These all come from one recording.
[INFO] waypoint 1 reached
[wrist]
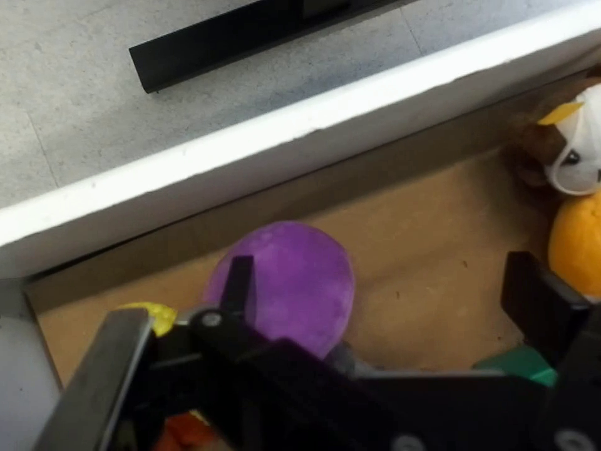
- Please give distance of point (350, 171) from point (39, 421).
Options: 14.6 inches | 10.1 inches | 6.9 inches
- 6.9 inches
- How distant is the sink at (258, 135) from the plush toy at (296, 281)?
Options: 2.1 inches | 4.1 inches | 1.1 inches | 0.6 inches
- 2.1 inches
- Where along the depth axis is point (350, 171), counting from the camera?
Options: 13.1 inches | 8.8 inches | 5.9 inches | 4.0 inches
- 8.8 inches
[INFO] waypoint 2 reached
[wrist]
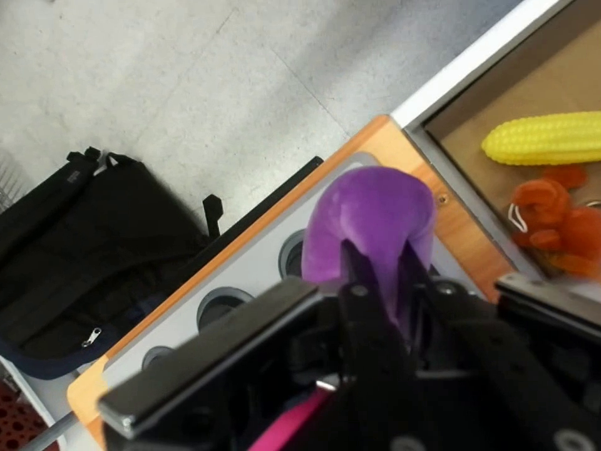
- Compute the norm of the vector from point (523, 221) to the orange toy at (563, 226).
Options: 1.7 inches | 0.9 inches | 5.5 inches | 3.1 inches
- 0.9 inches
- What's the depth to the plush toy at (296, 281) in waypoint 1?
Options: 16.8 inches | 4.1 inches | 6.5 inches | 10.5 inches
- 6.5 inches
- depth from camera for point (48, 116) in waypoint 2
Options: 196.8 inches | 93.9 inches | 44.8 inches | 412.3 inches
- 44.8 inches
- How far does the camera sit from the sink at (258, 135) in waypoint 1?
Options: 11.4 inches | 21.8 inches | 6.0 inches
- 6.0 inches
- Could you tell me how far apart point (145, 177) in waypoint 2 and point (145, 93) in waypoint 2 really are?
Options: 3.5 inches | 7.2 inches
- 7.2 inches
